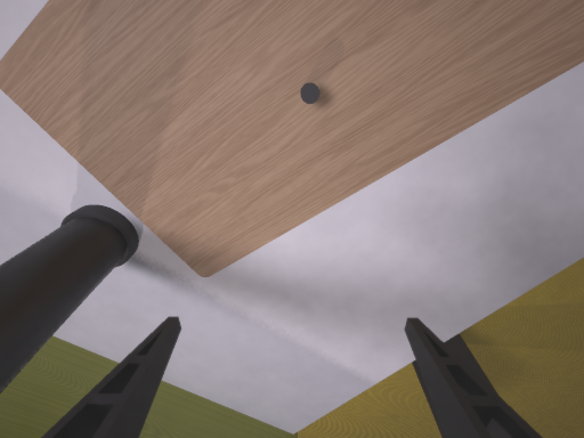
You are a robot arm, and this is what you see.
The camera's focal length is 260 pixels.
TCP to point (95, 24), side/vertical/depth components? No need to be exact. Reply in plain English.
In gripper coordinates, the offset from the fingertips to point (95, 24) is 0.19 meters left, 0.13 meters up and 0.24 meters forward.
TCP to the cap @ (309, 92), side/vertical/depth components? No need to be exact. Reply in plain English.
In gripper coordinates, the offset from the fingertips to the cap @ (309, 92) is 0.02 meters right, 0.07 meters up and 0.22 meters forward.
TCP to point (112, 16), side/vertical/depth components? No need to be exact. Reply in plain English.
In gripper coordinates, the offset from the fingertips to point (112, 16) is 0.17 meters left, 0.14 meters up and 0.24 meters forward.
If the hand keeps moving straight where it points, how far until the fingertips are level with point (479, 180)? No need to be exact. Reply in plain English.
The forward distance from the fingertips along the gripper's pointing direction to point (479, 180) is 0.24 meters.
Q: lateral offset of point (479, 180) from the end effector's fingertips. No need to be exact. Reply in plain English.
With respect to the gripper tips, the lateral displacement of point (479, 180) is 0.23 meters right.
